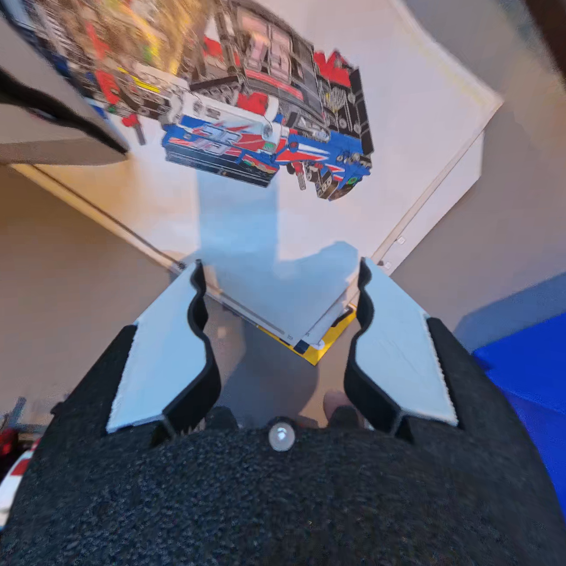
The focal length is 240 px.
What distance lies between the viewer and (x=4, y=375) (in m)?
0.17

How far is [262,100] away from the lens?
0.14m

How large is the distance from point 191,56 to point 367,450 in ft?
0.61

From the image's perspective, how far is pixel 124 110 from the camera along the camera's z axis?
0.13 m

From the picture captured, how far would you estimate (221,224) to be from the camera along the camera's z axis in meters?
0.15

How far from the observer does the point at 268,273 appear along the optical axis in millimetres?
163

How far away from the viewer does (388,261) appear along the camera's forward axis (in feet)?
0.55

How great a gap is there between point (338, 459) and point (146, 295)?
154 millimetres

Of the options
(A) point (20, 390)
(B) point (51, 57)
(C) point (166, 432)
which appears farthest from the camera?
(A) point (20, 390)

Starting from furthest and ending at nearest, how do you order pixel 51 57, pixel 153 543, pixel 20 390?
pixel 20 390
pixel 51 57
pixel 153 543

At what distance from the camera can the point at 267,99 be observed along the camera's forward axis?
0.452ft

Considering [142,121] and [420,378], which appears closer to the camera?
[420,378]

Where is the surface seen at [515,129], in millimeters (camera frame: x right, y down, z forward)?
(152, -100, 156)

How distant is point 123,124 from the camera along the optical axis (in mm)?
134

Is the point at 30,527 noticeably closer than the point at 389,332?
Yes

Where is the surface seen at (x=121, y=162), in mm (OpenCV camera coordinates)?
(-94, -70, 140)

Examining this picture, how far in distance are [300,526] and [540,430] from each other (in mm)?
292

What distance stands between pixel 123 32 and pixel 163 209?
0.278ft

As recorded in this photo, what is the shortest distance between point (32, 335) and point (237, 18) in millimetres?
226

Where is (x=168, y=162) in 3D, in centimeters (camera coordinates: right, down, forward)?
(-6.8, -7.1, 14.1)

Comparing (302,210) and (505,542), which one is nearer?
(505,542)

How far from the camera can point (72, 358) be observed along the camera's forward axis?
166 mm
